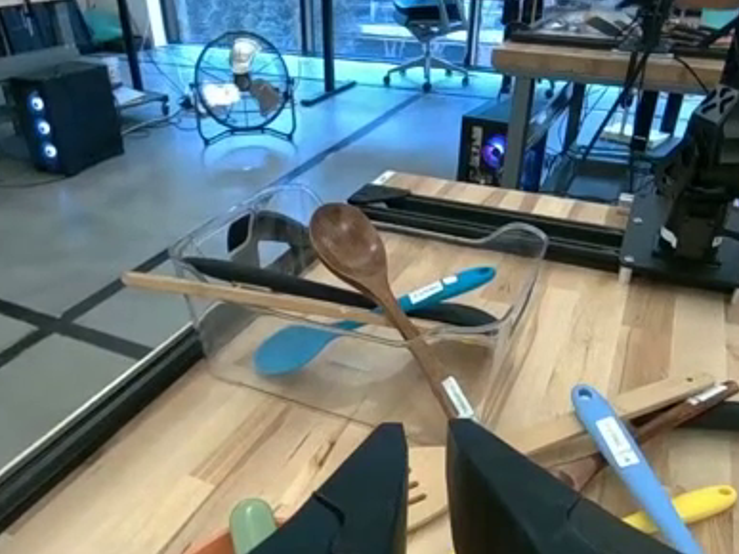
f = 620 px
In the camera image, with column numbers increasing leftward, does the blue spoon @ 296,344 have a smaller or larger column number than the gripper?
larger

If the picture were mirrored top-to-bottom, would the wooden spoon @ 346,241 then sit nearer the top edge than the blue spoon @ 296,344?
no

